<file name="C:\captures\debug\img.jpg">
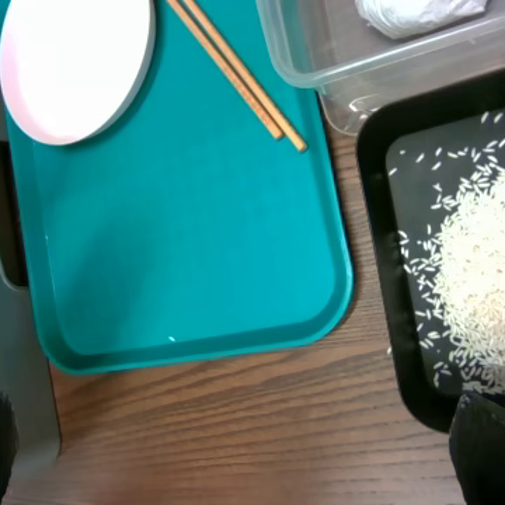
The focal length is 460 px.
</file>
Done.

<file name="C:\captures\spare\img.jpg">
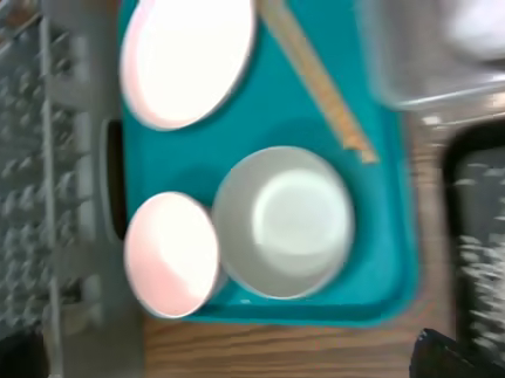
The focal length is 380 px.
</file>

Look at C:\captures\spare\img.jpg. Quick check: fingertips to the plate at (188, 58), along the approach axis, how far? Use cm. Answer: 37.6 centimetres
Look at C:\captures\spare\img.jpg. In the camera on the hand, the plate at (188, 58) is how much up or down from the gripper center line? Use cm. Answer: 4.8 centimetres up
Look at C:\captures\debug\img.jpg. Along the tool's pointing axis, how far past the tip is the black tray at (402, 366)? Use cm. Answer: 15.6 centimetres
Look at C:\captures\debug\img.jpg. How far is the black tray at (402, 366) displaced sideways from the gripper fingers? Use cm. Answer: 10.6 centimetres to the right
